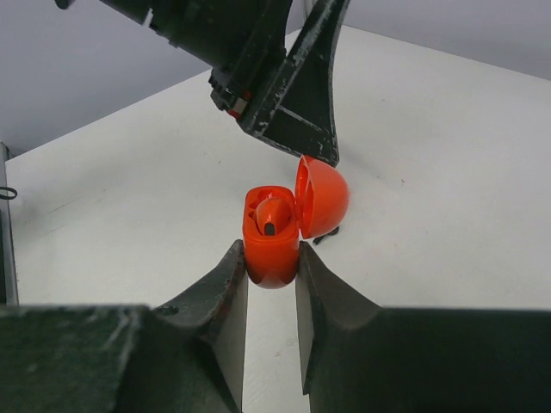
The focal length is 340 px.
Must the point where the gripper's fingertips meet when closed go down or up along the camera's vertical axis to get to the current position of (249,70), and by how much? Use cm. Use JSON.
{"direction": "up", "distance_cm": 10.3}

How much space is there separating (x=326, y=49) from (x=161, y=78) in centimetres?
61.0

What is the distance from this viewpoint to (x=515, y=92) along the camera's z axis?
45.1 centimetres

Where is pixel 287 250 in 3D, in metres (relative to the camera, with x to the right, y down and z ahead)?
(0.004, 0.014, 0.115)

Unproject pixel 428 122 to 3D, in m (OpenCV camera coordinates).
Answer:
(0.199, -0.113, 0.438)

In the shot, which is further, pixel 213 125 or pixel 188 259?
pixel 213 125

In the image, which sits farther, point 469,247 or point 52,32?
point 52,32

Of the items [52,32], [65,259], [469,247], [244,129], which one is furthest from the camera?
[52,32]

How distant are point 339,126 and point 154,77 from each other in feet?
1.480

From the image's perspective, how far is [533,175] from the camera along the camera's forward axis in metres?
0.348

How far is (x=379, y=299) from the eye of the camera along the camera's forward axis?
284mm

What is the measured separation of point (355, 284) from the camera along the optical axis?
29.8cm

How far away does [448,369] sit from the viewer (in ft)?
0.100

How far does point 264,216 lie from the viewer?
0.384ft

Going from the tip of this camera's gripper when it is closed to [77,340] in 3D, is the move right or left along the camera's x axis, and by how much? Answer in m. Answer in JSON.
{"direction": "left", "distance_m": 0.018}

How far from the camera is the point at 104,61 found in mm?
638

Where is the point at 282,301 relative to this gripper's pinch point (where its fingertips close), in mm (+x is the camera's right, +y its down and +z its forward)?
(7, 65, 149)

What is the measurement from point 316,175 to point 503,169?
1.117 feet

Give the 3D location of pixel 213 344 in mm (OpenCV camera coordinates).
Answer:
(-12, 25, 61)

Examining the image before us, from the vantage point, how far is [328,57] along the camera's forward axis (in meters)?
0.205

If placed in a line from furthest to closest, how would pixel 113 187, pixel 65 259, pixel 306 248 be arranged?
pixel 113 187 → pixel 65 259 → pixel 306 248

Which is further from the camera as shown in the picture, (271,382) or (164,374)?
(271,382)

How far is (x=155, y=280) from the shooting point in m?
0.339

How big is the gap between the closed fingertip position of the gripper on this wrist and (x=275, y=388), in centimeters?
15.5

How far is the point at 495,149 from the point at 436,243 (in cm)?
16.1

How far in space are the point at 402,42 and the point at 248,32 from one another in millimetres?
517

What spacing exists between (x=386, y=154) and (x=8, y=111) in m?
0.655
